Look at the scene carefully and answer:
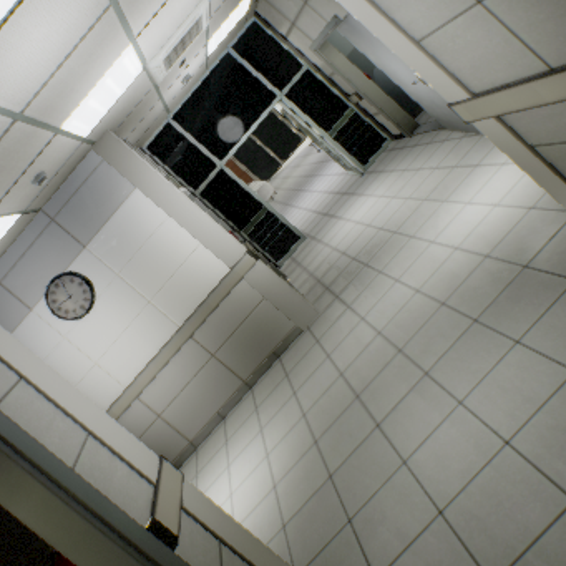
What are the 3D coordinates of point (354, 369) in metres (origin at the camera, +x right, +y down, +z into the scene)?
(0.58, 0.73, 4.88)

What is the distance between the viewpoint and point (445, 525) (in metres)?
2.98

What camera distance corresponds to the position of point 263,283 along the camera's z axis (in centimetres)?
636

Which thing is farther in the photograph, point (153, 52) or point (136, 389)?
point (136, 389)

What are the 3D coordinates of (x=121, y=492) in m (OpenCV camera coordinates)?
(-0.85, 1.07, 2.77)

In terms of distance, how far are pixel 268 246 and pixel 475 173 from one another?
4.52 metres

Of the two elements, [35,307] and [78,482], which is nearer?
[78,482]

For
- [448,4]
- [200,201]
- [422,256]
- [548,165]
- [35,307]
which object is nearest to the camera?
[448,4]

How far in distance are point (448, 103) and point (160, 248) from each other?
3.62 m

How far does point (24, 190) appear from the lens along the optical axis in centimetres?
463

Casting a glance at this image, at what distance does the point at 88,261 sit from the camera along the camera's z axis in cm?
602

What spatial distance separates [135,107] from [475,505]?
210 inches

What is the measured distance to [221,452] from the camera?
594cm

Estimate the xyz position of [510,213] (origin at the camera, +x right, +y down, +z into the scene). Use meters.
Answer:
(1.81, -0.60, 4.63)

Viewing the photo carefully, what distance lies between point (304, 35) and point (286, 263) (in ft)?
12.5

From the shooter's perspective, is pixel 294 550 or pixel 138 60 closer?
pixel 294 550

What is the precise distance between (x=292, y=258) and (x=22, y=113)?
6.52m

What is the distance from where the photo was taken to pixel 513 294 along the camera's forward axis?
3.86m

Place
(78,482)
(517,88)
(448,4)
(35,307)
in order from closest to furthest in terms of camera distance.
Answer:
(78,482), (448,4), (517,88), (35,307)

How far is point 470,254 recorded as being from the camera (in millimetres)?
4674

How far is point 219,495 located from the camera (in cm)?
525

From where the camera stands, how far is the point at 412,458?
3514 mm

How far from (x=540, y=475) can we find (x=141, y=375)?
15.0ft
